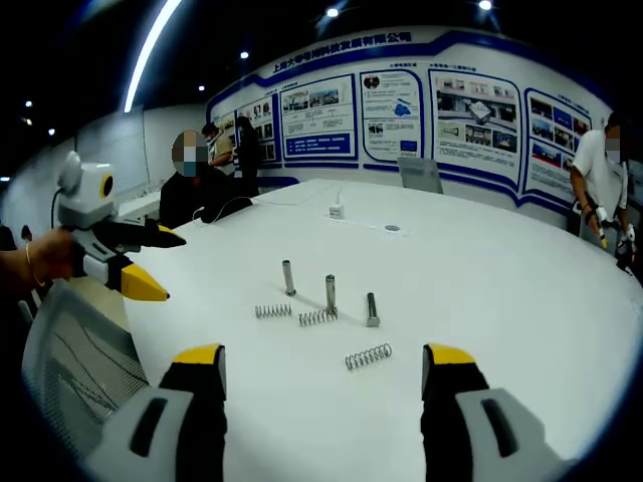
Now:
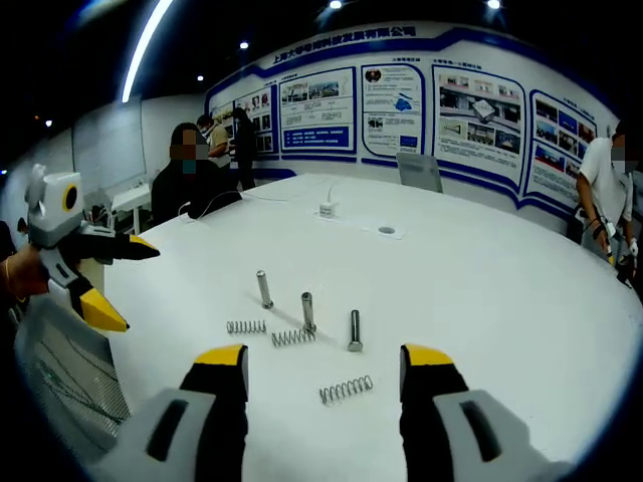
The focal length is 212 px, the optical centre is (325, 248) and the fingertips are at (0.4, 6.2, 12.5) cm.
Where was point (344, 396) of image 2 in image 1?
[366, 362]
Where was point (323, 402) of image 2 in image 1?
[347, 368]
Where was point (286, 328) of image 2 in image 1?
[311, 310]
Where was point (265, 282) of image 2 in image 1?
[290, 270]
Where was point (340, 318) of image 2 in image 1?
[357, 300]
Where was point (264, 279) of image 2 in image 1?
[289, 267]
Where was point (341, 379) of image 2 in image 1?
[363, 347]
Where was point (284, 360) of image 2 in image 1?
[310, 338]
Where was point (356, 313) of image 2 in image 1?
[372, 296]
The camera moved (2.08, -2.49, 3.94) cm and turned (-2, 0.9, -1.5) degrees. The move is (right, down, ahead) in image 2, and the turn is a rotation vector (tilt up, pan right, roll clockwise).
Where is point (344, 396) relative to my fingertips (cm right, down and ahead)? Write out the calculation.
Match in image 1: (366, 362)
Lens distortion: too large to triangulate
Estimated depth ≈ 17.2 cm
Right of the camera ≈ 1.9 cm
Down from the camera ≈ 14.7 cm
From the fingertips = (right, down, depth) - fingertips = (1.9, 14.7, 17.2) - (0.4, 6.2, 12.5) = (1.5, 8.5, 4.7) cm
Is that point where the fingertips would close? no
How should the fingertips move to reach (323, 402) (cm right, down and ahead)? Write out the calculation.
Match in image 1: (347, 368)
Lens distortion: too large to triangulate
Estimated depth ≈ 16.7 cm
Right of the camera ≈ -0.2 cm
Down from the camera ≈ 15.1 cm
From the fingertips = (right, down, depth) - fingertips = (-0.2, 15.1, 16.7) - (0.4, 6.2, 12.5) = (-0.6, 8.9, 4.2) cm
Is that point where the fingertips would close? no
